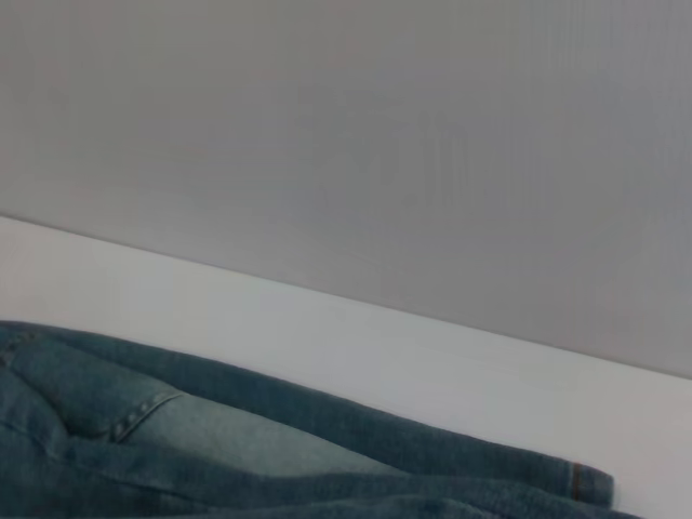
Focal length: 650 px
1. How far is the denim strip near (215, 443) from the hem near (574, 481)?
15.1 centimetres.
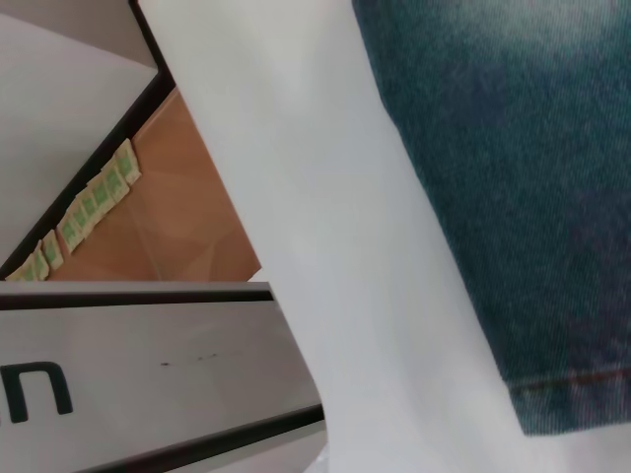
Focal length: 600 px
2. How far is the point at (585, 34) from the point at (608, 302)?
9.0 centimetres.
